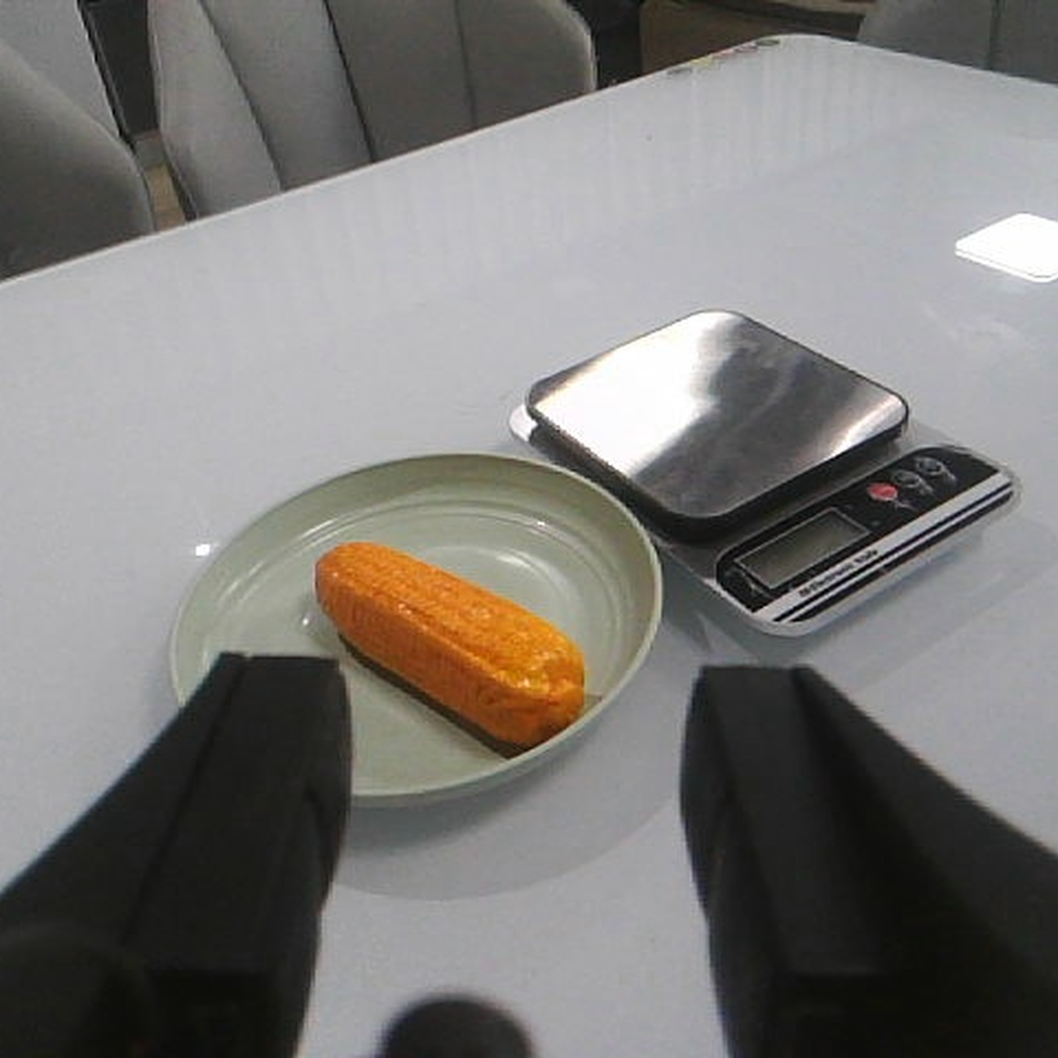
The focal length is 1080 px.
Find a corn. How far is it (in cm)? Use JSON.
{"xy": [486, 660], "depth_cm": 38.3}
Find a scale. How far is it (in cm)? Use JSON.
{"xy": [774, 472], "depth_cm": 46.3}
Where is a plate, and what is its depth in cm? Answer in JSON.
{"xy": [521, 527], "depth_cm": 49.5}
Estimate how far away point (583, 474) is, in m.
0.50
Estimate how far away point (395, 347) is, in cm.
67.1
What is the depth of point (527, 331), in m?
0.67
